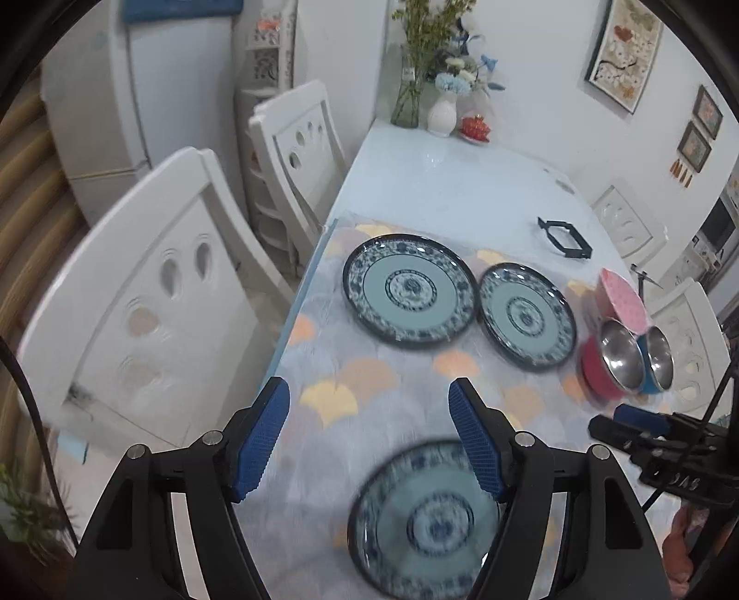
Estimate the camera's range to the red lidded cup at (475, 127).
~72.6 cm
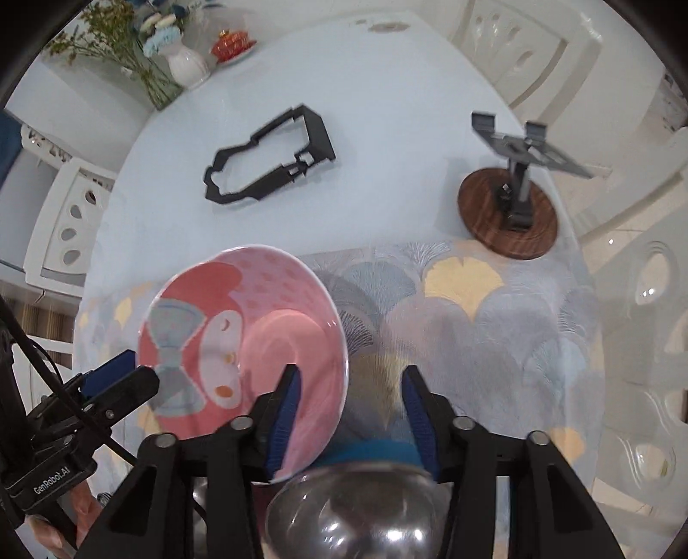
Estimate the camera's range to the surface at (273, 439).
~7.4 cm
